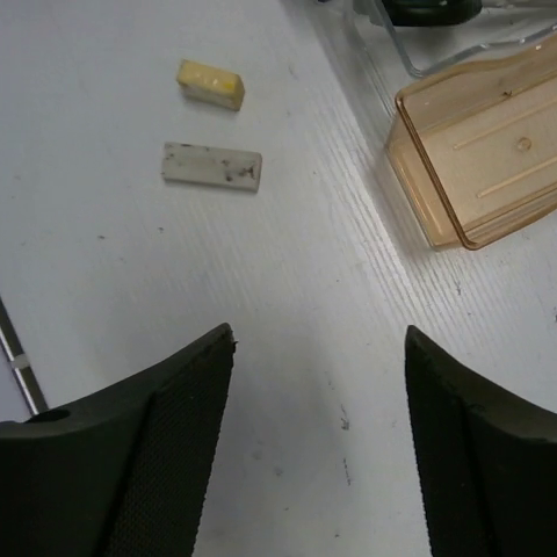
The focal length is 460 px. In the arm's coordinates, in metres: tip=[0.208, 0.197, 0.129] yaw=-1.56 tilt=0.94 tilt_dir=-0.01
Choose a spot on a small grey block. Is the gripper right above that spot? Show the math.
Small grey block: at (229, 168)
Going straight down, the gripper lands at: (320, 324)
Offset right in the picture ≈ -0.051 m
Offset up in the picture ≈ 0.087 m
Picture right, in the arm's axes = (cos(yaw), sin(yaw)) = (cos(-1.56), sin(-1.56)) = (0.011, -1.000)
Picture up, in the arm's axes = (-sin(yaw), cos(yaw)) = (1.000, 0.011)
Move = offset right * picture right + offset up * picture up = -0.051 * (0.011, -1.000) + 0.087 * (1.000, 0.011) = (0.086, 0.052) m
Target = tip + move = (0.208, 0.197) + (0.086, 0.052) = (0.294, 0.249) m
Distance to move = sqrt(0.086^2 + 0.052^2) = 0.100 m
Lined up (within 0.02 m)? 0.100 >= 0.02, so no
